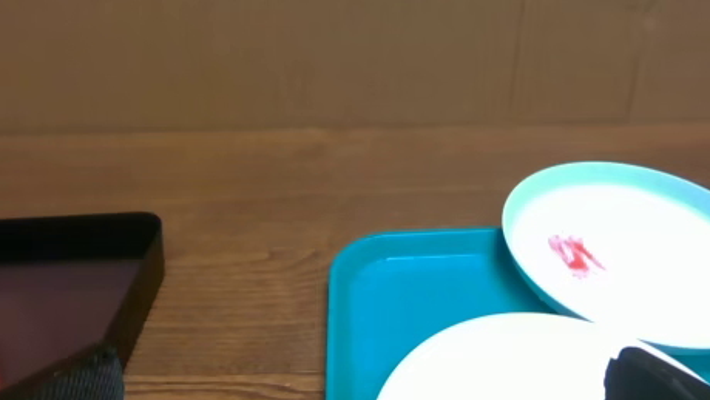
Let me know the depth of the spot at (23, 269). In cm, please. Looking through the camera, the spot at (23, 269) is about 38.8 cm away.
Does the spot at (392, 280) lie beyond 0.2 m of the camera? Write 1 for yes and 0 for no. 1
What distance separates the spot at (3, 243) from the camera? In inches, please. The camera is separated from the spot at (3, 243) by 15.2 in.
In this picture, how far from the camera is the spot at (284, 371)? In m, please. From the viewpoint of this photo, the spot at (284, 371) is 0.304 m away.
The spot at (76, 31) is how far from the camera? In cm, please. The distance between the lens and the spot at (76, 31) is 57.0 cm.
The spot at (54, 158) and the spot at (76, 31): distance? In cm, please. In the real scene, the spot at (54, 158) and the spot at (76, 31) are separated by 14.6 cm, point to point.
